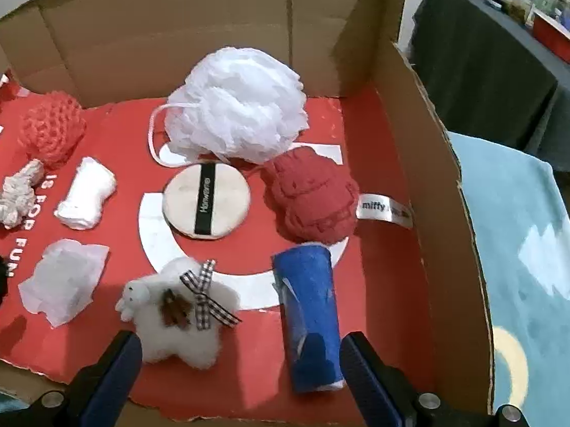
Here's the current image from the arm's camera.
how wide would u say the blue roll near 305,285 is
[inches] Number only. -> 1.0
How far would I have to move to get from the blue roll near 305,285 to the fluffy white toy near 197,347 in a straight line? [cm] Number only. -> 6.1
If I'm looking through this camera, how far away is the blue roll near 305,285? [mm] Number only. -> 152
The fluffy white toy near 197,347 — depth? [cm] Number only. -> 14.6
